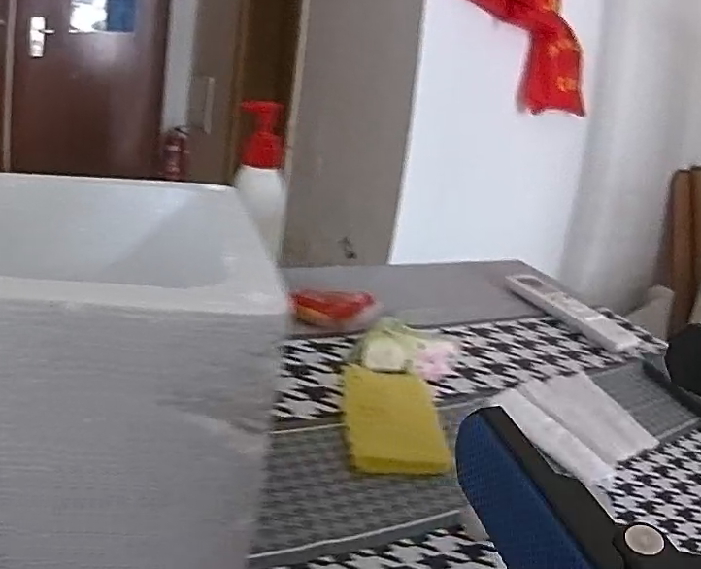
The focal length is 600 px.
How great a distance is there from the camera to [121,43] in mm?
3405

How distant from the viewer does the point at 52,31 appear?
317.2 cm

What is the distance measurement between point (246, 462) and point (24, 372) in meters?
0.08

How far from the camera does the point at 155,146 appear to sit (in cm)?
377.0

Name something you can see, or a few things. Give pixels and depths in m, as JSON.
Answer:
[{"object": "white foam box", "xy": [49, 388], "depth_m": 0.172}]

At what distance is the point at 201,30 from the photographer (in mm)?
3430

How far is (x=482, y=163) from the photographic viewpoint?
1.71m

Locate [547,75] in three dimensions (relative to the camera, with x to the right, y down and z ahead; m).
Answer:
(0.597, -0.582, 1.609)

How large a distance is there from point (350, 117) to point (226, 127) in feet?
4.42

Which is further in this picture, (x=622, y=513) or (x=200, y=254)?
(x=622, y=513)

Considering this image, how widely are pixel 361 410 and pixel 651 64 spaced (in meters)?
2.10

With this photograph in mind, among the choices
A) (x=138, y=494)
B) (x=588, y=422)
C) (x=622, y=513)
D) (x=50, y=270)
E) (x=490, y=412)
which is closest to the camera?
(x=490, y=412)

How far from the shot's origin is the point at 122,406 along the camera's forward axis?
182 mm

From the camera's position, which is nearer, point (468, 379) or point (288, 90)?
point (468, 379)

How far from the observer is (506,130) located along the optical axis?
1.71 metres

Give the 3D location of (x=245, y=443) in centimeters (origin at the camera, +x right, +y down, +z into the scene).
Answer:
(-3.5, 5.6, 20.3)

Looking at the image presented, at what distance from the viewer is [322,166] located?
6.749 ft

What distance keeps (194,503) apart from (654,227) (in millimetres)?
2469
